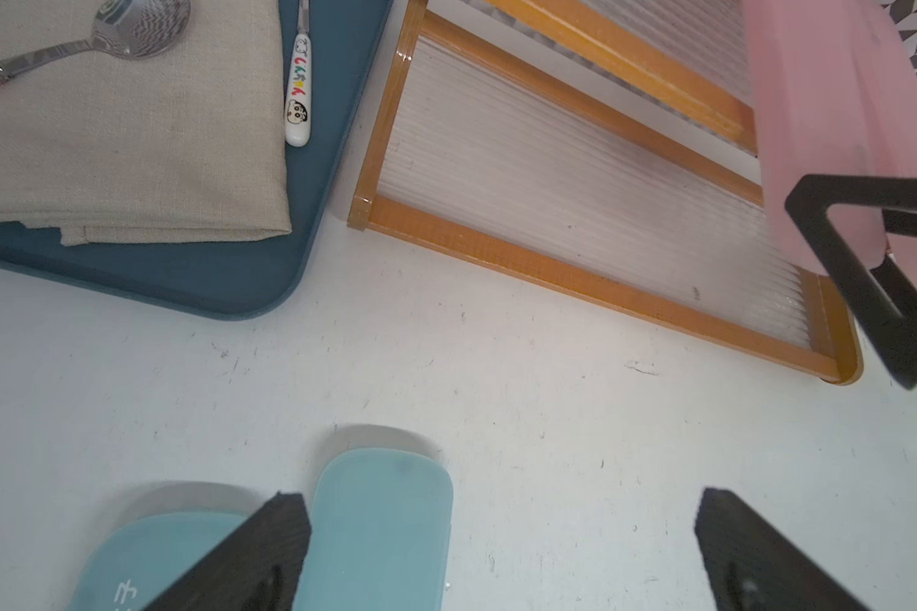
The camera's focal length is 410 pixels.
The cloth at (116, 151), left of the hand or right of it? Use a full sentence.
Relative to the gripper, the cloth at (116, 151) is on the left.

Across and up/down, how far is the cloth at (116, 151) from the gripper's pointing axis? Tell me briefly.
You'd move 20.3 cm left and 3.9 cm up.

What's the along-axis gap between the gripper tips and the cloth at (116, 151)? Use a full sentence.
Projected onto the approach axis, the distance from the fingertips to the cloth at (116, 151) comes to 17.0 cm.

